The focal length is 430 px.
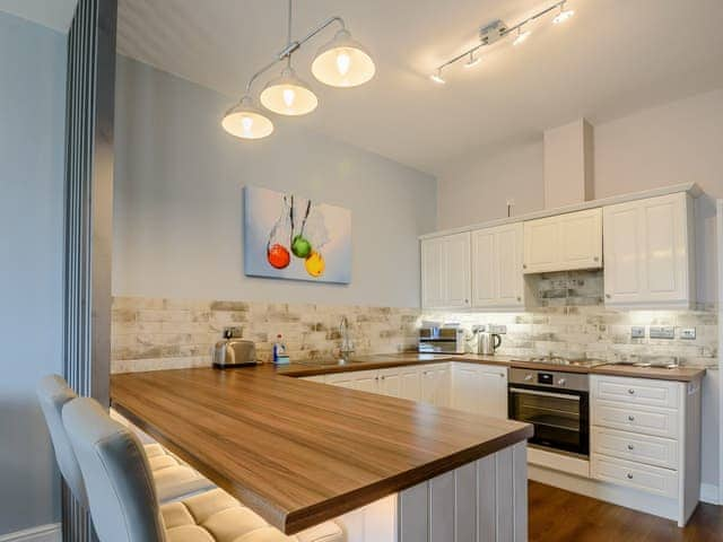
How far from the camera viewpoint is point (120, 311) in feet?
8.45

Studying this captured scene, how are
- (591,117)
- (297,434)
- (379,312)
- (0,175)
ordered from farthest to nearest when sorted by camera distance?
(379,312) → (591,117) → (0,175) → (297,434)

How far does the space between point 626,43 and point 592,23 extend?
0.33 metres

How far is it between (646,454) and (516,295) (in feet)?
4.84

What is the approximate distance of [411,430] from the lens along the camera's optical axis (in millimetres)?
1221

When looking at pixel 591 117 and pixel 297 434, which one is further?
pixel 591 117

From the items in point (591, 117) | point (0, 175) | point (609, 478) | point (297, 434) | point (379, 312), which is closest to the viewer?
point (297, 434)

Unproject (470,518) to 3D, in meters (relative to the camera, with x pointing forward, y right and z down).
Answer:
(1.07, 0.27, 0.62)

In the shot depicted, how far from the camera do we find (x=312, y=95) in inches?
74.4

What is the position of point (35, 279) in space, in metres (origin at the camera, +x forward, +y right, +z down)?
(2.28, -1.74, 0.05)

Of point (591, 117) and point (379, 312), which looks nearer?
point (591, 117)

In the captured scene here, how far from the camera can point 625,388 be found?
282cm

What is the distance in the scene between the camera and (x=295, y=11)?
2287mm

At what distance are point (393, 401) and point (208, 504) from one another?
2.33 feet

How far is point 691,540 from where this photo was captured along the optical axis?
7.87 feet

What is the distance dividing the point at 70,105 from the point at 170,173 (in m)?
0.66

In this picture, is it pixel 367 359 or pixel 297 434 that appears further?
pixel 367 359

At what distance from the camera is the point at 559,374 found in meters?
3.09

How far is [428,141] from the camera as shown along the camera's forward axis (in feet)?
13.1

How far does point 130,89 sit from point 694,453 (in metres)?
4.32

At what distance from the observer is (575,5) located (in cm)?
223

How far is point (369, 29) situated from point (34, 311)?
7.86 ft

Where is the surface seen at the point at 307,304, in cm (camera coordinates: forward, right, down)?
(355, -45, 28)
